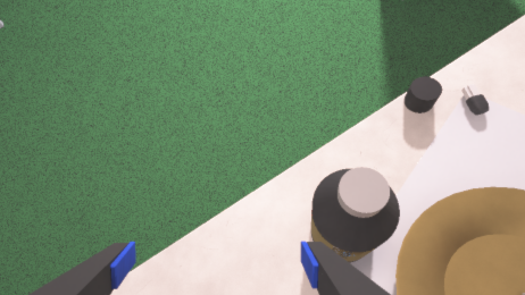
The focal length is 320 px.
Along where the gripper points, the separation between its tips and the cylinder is 8.1 inches.
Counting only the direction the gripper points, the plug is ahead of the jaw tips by 8.1 inches.
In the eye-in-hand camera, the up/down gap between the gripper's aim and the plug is 3.2 inches up.
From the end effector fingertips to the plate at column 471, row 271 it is 10.6 inches.
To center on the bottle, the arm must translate right.
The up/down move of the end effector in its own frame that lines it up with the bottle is 0.5 inches up.
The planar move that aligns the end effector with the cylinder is 8.3 inches to the right and 3.4 inches up.
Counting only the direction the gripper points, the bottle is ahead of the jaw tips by 1.9 inches.
